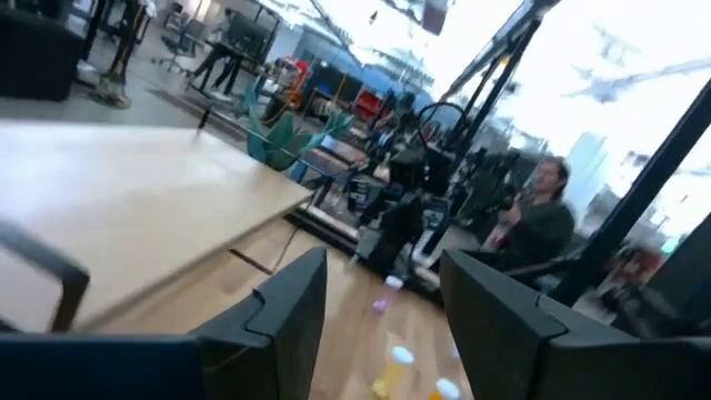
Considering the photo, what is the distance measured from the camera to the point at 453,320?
0.312 feet

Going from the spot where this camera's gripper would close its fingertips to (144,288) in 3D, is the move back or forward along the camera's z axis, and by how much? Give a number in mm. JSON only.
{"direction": "forward", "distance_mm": 83}

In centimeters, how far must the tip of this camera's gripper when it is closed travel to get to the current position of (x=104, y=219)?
20.9

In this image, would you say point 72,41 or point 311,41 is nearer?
point 72,41

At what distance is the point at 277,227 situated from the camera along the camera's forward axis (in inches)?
28.84

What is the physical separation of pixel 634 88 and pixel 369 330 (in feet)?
14.392

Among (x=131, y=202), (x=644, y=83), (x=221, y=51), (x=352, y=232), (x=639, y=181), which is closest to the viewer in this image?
(x=131, y=202)

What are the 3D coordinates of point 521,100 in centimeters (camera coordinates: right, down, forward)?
(185.6, -116.0, 405.3)

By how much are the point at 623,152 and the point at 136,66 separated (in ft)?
20.038

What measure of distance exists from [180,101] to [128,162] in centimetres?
498.5

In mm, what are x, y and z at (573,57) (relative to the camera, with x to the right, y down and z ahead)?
(2303, -1553, 3796)

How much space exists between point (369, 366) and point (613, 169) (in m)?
4.268

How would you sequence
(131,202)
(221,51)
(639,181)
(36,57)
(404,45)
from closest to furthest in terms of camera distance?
(131,202) < (639,181) < (36,57) < (404,45) < (221,51)

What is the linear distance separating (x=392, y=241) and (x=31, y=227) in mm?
646

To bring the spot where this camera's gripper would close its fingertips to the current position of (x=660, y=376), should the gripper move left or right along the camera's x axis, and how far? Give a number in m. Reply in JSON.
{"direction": "right", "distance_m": 0.024}

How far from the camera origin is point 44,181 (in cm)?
23.2

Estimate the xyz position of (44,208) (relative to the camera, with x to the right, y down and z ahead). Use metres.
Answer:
(-0.184, 0.003, 0.209)

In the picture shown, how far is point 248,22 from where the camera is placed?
4909 millimetres

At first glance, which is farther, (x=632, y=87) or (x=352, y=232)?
(x=632, y=87)

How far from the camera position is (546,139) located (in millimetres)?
4007

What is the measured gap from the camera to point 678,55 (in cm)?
339.3

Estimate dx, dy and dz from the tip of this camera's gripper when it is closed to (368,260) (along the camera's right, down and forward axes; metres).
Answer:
(0.013, 0.104, 0.663)

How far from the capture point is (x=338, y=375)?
43.3 centimetres

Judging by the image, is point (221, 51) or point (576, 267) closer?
point (576, 267)

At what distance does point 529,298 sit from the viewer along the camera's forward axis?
0.238 ft

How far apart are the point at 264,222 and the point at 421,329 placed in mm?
409

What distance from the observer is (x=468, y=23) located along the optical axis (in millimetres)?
4225
